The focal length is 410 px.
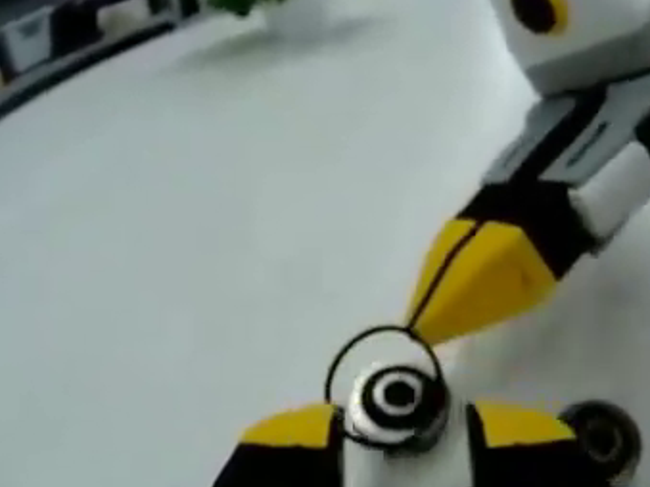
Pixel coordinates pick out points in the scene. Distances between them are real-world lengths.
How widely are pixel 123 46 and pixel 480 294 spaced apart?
2.78m

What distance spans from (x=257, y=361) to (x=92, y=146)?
1.302 feet

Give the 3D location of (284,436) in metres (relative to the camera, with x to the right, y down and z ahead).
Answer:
(-0.012, 0.048, 0.094)

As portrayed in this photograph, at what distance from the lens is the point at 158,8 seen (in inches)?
86.09

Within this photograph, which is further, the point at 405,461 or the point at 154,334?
the point at 154,334

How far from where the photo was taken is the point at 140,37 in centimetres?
221.8

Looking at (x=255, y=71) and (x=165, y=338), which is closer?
(x=165, y=338)

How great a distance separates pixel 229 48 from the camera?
0.70m

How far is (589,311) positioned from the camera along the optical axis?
0.601ft

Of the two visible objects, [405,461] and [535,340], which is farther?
[535,340]

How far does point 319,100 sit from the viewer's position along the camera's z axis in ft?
1.43

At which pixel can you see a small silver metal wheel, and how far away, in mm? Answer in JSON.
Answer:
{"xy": [394, 403], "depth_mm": 149}

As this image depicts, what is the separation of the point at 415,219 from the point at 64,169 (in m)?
0.41

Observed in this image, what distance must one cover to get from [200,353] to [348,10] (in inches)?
37.62

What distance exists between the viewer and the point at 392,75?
477 mm

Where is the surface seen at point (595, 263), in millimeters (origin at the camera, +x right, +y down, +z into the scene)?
(161, 15, 207)

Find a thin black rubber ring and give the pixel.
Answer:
(380, 328)

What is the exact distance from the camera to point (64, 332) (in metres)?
0.22

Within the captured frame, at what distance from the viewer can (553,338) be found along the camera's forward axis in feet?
0.58
